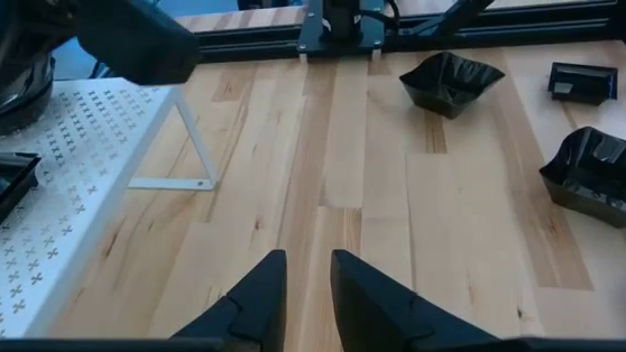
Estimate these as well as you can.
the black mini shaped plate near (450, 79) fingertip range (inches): 16.8
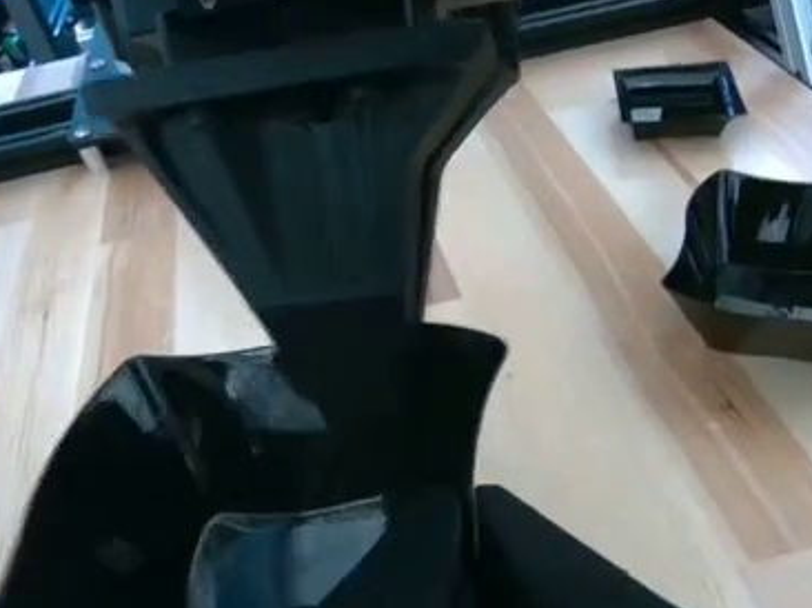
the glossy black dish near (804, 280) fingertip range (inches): 10.1
